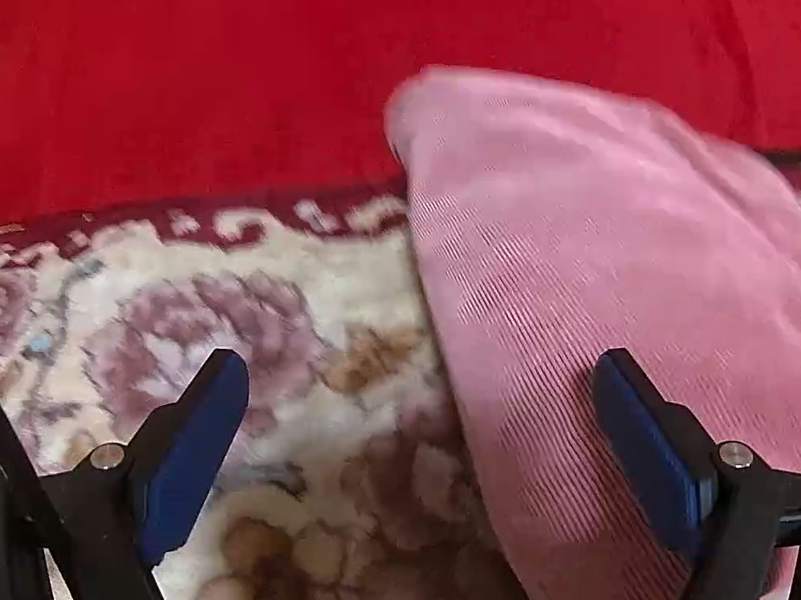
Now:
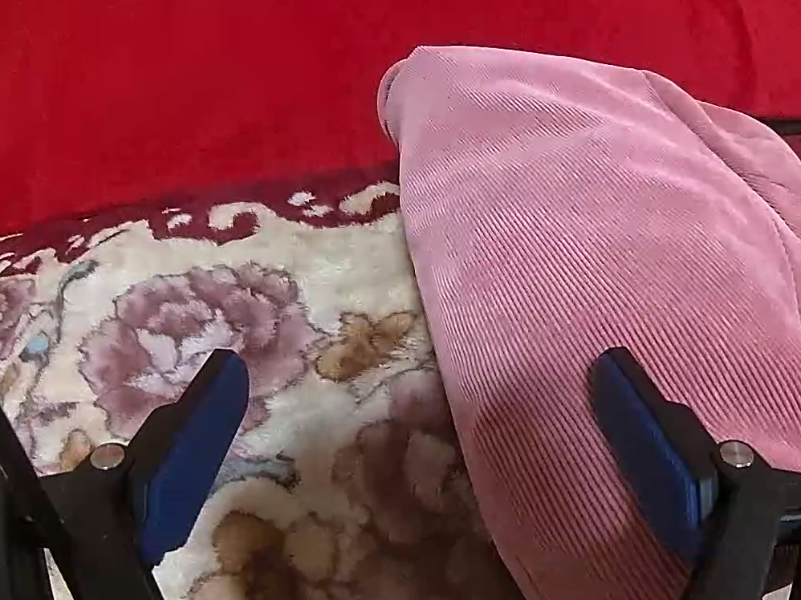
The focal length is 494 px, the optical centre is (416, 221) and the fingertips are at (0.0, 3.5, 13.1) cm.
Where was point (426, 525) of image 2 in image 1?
[434, 533]
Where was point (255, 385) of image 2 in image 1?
[262, 393]
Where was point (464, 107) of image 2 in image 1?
[474, 135]
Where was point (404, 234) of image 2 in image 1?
[412, 253]
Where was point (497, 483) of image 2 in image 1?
[505, 489]
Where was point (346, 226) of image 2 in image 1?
[353, 241]
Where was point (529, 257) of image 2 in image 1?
[538, 276]
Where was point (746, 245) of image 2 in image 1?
[742, 272]
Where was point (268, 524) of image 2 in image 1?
[277, 530]
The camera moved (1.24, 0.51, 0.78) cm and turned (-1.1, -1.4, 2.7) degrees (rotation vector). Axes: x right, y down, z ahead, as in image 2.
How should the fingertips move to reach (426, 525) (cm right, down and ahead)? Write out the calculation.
In image 1: (434, 533)
Lens distortion: too large to triangulate
Estimated depth ≈ 16.0 cm
Right of the camera ≈ 0.4 cm
Down from the camera ≈ 11.4 cm
Offset = (right, down, depth) − fingertips = (0.4, 11.4, 16.0) − (0.0, 3.5, 13.1) = (0.4, 7.9, 2.9) cm
Between the fingers? no
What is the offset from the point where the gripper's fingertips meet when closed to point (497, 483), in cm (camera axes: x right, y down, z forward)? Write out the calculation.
In image 1: (505, 489)
Lens distortion: too large to triangulate
Estimated depth ≈ 12.2 cm
Right of the camera ≈ 2.2 cm
Down from the camera ≈ 7.3 cm
Offset = (right, down, depth) − fingertips = (2.2, 7.3, 12.2) − (0.0, 3.5, 13.1) = (2.2, 3.8, -0.9) cm
Between the fingers? no
